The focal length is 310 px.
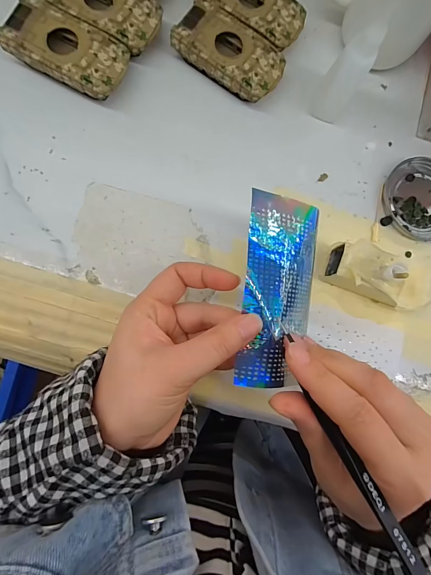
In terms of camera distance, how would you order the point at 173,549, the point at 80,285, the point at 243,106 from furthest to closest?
the point at 243,106
the point at 80,285
the point at 173,549

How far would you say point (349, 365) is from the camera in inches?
6.49

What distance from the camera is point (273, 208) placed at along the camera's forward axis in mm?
198

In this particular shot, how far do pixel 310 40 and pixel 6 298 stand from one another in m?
0.36

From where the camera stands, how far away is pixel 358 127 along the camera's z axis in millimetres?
301

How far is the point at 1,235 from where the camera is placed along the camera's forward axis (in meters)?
0.26

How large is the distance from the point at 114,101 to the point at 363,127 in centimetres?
23.5

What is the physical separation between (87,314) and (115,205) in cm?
9.5

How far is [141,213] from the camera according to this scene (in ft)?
0.89

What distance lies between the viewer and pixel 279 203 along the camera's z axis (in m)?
0.20

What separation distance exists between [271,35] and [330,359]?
0.28 meters

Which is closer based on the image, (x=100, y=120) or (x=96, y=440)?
(x=96, y=440)

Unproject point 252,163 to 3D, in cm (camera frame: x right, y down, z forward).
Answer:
(3.4, -11.3, 28.4)

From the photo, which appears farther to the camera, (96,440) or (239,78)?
(239,78)

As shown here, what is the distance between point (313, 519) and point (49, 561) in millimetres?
187

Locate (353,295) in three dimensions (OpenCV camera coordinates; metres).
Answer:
(0.125, 0.007, 0.281)

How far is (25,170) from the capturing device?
0.865ft

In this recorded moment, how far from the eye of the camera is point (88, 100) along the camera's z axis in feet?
0.90

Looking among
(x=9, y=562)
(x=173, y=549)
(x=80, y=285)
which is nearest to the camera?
(x=9, y=562)

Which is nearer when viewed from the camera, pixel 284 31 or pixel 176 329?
pixel 176 329

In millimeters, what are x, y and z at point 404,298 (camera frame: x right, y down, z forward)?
(153, 8, 251)

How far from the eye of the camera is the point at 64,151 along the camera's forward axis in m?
0.27

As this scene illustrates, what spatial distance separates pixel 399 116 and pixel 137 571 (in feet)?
1.35
